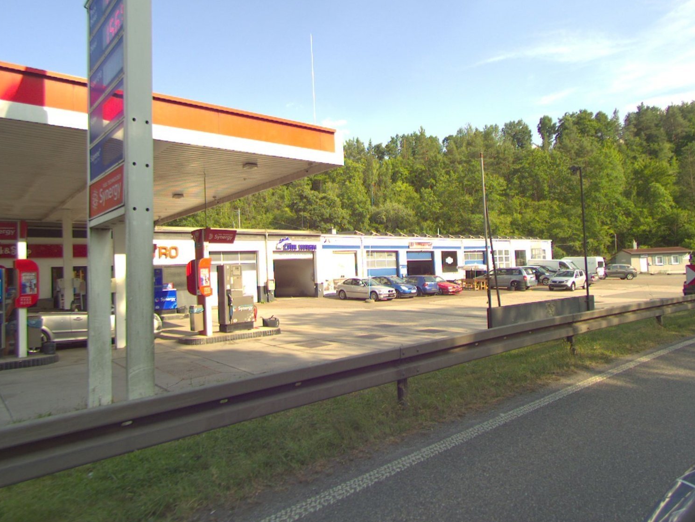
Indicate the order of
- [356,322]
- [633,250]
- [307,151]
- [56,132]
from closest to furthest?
[56,132] → [307,151] → [356,322] → [633,250]

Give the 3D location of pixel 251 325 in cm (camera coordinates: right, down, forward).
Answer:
(-355, 227, 1692)

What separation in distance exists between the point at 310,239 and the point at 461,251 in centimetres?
1762

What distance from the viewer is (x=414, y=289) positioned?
30882mm

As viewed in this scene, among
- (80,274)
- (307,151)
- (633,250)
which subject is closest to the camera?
(307,151)

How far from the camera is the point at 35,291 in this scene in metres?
10.3

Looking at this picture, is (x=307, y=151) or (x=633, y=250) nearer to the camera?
(x=307, y=151)

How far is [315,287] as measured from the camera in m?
32.3

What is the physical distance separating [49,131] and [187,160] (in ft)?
11.5

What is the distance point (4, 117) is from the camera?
7707mm

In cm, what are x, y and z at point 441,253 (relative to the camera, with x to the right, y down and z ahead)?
(816, -60, 4111)

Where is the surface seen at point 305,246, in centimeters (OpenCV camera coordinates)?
(-283, -94, 3080)

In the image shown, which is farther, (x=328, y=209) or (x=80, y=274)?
(x=328, y=209)

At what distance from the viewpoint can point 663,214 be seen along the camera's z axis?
8214 centimetres

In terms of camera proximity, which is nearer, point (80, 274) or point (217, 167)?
point (217, 167)

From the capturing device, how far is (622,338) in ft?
28.6

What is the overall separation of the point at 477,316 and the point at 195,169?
1224 cm

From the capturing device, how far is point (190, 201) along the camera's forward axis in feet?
62.1

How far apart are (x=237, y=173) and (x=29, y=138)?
5806 millimetres

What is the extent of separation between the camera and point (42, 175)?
41.7 ft

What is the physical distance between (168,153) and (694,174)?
9633cm

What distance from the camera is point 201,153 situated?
11.5 m

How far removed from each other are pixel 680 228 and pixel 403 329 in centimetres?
8419
